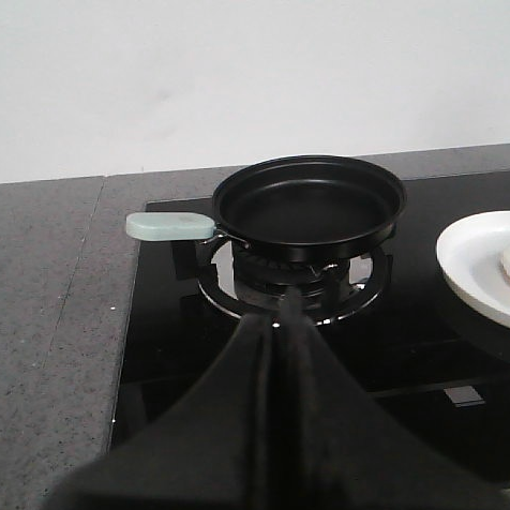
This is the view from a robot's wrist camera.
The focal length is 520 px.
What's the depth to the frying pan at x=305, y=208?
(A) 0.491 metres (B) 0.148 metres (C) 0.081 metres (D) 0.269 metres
A
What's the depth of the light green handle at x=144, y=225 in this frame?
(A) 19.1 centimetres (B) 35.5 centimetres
B
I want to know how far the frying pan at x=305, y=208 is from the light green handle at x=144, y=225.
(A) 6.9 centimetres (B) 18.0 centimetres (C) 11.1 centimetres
B
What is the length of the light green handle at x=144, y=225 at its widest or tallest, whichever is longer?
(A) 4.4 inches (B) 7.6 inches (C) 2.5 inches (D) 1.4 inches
C
